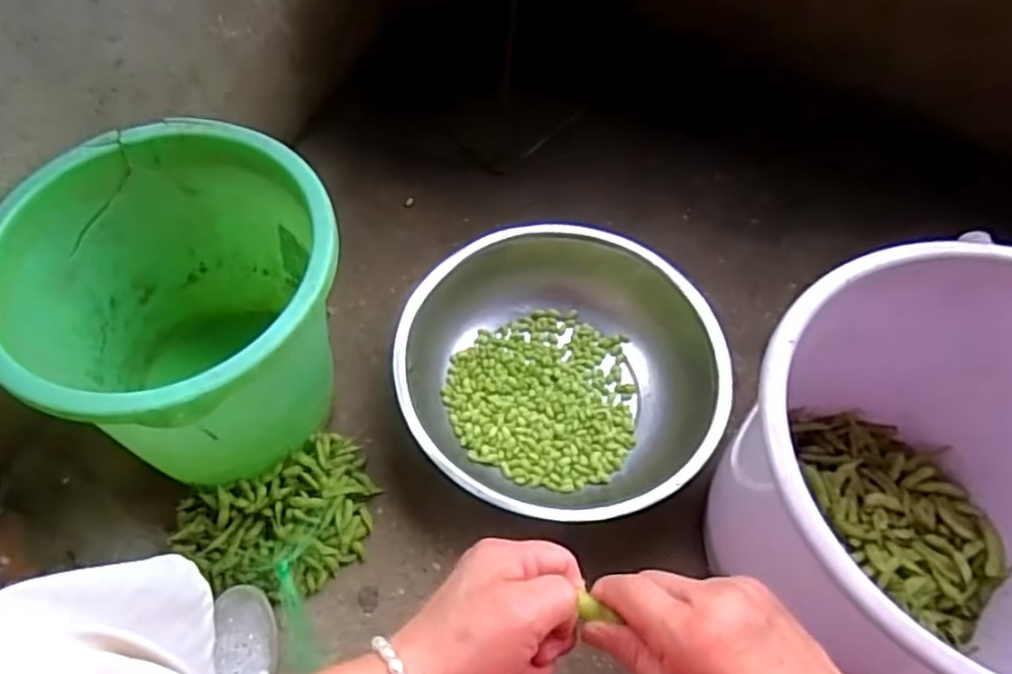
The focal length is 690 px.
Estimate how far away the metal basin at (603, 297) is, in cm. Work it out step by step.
Opposite edges: (392, 371), (734, 373)
Physical span: about 40.2 cm
Span in pixels = sqrt((734 - 392)^2 + (373 - 371)^2) = 342 px
Distance from the camera = focal length * physical span / span in pixels = 690 * 40.2 / 342 = 81.1 cm
